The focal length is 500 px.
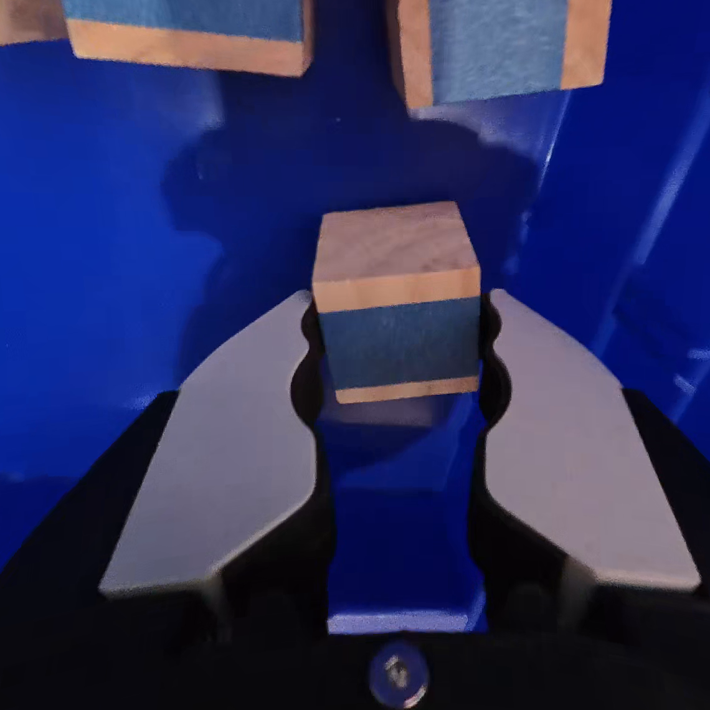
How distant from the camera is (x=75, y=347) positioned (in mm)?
173

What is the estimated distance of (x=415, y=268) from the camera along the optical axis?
0.111 meters

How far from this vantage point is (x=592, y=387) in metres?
0.091

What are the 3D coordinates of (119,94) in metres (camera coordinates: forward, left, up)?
(0.127, 0.057, 0.065)

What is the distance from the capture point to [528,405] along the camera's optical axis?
8.8cm

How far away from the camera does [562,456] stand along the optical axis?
7.8 cm

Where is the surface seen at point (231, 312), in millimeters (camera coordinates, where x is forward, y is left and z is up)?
(165, 38, 15)

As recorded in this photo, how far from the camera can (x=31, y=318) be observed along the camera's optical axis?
0.166 metres

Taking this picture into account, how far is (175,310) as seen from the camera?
165 millimetres

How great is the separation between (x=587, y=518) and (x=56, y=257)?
0.154m

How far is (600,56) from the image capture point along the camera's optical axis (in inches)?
3.38

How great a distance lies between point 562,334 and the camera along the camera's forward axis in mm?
105

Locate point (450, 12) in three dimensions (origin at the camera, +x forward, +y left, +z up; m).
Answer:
(0.083, -0.017, 0.061)
